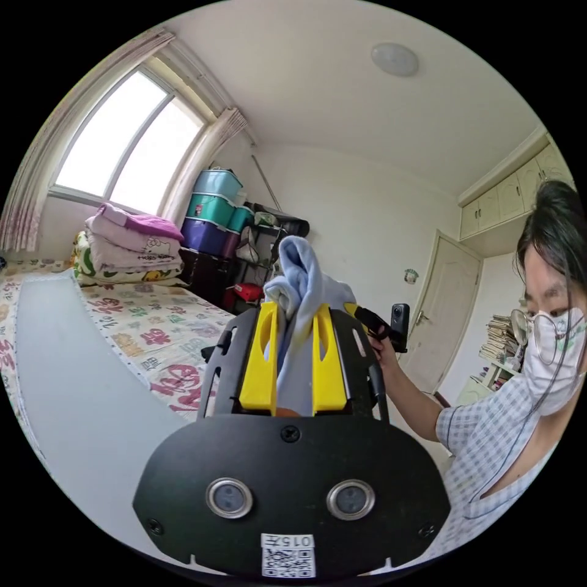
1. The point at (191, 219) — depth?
1.86 metres
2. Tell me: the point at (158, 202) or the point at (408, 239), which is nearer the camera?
The point at (158, 202)
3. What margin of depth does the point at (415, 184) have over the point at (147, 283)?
0.91 metres
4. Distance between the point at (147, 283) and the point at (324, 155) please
3.30 metres
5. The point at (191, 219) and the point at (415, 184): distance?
3.54 metres
